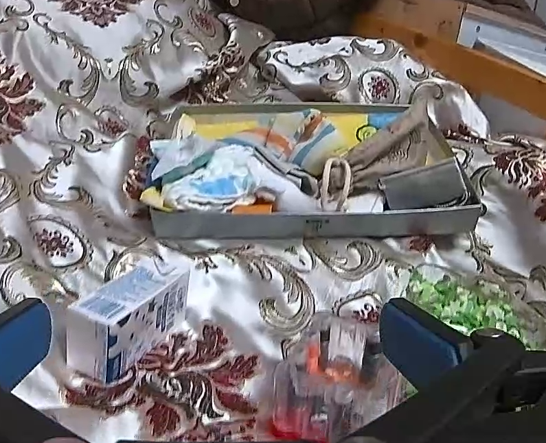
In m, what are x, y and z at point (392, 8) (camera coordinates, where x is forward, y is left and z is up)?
(0.918, -0.239, 0.404)

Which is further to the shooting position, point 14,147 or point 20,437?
point 14,147

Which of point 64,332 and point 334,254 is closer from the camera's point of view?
point 64,332

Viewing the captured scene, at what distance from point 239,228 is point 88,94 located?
0.34 meters

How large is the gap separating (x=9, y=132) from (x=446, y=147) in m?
0.55

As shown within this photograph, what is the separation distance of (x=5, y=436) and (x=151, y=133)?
652 millimetres

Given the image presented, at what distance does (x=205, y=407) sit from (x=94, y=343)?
8.7cm

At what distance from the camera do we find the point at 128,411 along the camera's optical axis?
0.28 m

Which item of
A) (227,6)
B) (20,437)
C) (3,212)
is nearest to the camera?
(20,437)

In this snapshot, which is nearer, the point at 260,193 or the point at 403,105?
the point at 260,193

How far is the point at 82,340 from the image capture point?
32.6 cm

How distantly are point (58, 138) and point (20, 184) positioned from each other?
0.499ft

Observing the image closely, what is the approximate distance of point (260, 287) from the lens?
0.46 m

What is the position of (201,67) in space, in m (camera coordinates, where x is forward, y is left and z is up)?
(0.787, 0.111, 0.244)

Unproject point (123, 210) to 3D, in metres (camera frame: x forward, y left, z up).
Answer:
(0.545, 0.161, 0.011)

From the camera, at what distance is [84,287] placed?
39.9 cm

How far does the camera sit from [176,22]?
814 millimetres

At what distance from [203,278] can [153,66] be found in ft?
1.38

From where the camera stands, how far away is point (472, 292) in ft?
1.39

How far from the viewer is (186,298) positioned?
0.42m

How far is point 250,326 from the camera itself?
16.42 inches

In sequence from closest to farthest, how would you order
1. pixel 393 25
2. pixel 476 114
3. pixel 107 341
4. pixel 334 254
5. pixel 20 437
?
pixel 20 437
pixel 107 341
pixel 334 254
pixel 476 114
pixel 393 25

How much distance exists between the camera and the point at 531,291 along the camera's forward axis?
456 mm
